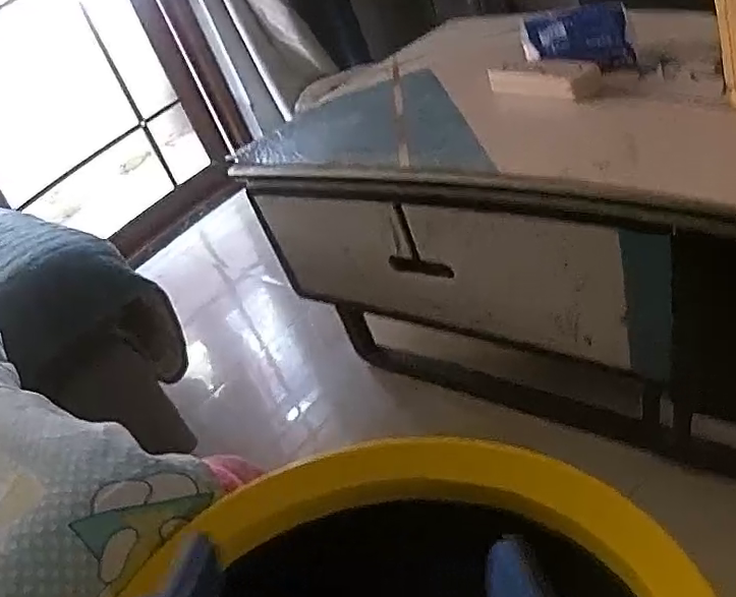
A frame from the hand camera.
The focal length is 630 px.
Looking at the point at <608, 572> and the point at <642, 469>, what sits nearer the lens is the point at <608, 572>.
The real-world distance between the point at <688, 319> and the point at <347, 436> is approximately 61.5 cm.
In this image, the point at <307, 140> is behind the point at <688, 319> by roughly 34.0 cm.
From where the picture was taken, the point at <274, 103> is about 205.2 cm away.
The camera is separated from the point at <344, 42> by 200.6 cm.
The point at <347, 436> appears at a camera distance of 102.5 cm.
